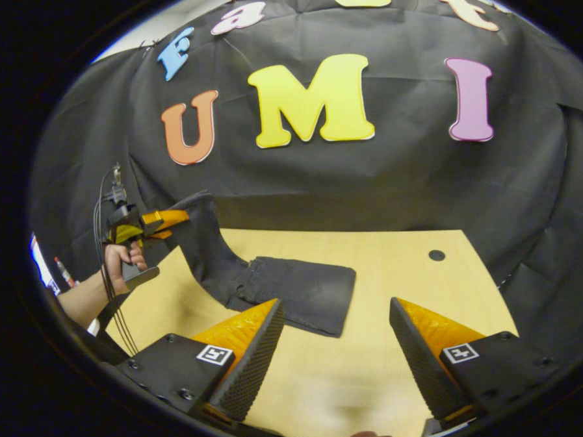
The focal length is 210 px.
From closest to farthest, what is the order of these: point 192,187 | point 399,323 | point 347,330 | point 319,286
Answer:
point 399,323 < point 347,330 < point 319,286 < point 192,187

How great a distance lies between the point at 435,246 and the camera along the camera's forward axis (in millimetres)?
519

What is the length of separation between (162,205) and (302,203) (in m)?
0.76

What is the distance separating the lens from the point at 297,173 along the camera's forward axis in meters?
0.62

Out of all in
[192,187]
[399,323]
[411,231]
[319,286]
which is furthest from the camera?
[192,187]

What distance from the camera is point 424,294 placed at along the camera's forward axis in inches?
15.19

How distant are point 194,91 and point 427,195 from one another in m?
0.92

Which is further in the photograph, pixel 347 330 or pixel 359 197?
pixel 359 197

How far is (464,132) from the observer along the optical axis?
374 millimetres

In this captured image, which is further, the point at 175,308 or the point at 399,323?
the point at 175,308

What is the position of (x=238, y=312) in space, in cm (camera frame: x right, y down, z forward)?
(-14.7, 26.6, 46.9)

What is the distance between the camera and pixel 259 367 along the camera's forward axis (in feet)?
0.28

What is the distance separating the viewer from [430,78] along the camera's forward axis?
1.118ft

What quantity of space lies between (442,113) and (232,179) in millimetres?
706

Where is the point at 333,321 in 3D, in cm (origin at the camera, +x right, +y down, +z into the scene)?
(7.7, 24.7, 38.5)

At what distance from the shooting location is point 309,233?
2.411 feet

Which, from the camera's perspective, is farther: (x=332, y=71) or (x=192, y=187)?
(x=192, y=187)

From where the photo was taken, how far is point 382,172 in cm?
52.5

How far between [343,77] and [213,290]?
2.478 ft

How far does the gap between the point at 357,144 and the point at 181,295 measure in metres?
0.74

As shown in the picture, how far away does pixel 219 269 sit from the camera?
558 mm

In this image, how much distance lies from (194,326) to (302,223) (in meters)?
0.52

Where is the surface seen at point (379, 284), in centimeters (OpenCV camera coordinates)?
(21.2, 18.9, 45.7)
